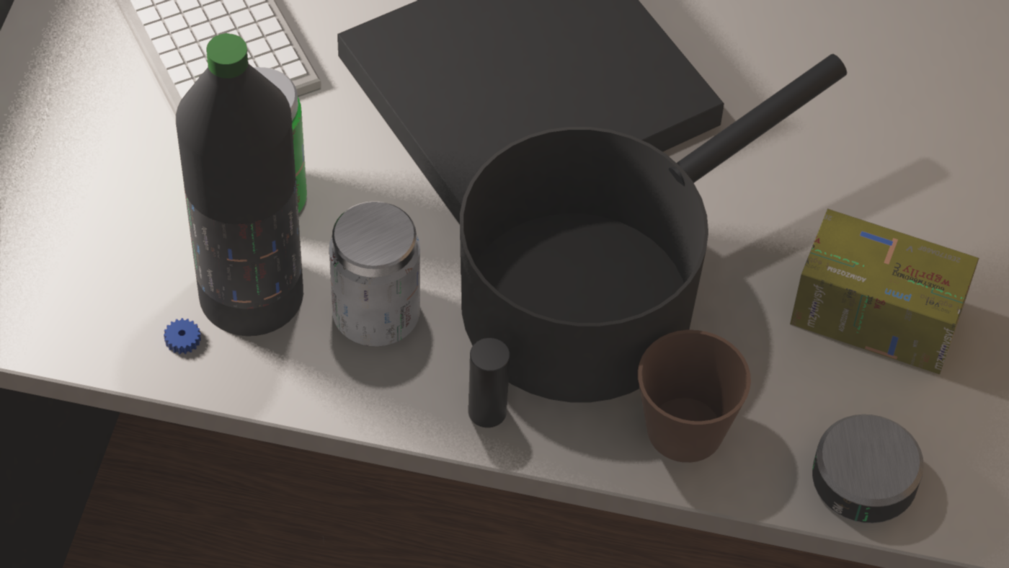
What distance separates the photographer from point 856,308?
193.4 cm

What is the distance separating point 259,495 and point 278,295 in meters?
0.887

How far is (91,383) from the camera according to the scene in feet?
6.341

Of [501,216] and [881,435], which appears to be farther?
[501,216]

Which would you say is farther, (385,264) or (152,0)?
(152,0)

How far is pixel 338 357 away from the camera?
1954 mm

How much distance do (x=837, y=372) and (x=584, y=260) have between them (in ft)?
0.765

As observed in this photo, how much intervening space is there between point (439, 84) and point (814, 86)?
33.8cm

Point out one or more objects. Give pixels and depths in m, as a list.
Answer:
- pot (595, 246): 2.023 m
- cup (691, 393): 1.932 m

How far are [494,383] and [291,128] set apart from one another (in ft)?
0.845

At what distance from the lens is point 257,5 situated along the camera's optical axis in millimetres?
2158

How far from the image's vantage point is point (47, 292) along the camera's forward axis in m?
1.984

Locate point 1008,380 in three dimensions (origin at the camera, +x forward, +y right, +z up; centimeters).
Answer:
(196.1, 41.7, -8.0)

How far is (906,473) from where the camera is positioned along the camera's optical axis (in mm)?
1865

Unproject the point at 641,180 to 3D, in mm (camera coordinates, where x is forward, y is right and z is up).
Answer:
(1983, 114, 87)

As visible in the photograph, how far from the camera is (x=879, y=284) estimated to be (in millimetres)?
1923

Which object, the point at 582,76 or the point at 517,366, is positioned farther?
the point at 582,76

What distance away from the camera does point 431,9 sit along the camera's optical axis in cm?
213.8
